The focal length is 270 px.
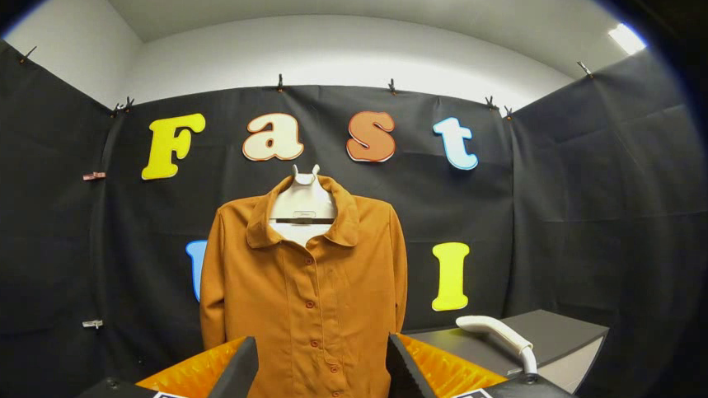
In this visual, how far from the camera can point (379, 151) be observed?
1.07m

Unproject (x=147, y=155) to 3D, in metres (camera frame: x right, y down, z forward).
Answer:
(-0.817, -0.234, 0.850)

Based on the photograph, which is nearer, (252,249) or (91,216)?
(252,249)

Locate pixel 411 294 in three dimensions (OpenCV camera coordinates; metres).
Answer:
(0.233, 0.416, 0.970)

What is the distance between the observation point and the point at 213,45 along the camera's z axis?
1118 mm

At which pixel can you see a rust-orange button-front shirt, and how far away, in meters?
(305,306), 0.472 meters

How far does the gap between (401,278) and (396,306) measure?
69 mm

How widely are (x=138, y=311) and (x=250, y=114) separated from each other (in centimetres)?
101.0

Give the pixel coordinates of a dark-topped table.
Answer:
(564, 337)

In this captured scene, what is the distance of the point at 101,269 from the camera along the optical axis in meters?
0.68

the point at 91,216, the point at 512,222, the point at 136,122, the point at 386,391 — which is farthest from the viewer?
the point at 512,222

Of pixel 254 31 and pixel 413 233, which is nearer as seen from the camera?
pixel 413 233

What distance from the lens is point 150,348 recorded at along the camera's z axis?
2.171 feet

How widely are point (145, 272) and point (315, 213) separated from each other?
75.4cm

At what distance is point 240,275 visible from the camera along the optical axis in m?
0.47

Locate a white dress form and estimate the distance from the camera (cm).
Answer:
(302,208), 56.0 cm

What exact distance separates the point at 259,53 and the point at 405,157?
953mm

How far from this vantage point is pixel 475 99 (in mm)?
1289

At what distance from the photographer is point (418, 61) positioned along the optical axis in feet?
4.24

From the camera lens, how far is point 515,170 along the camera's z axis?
119.5 cm
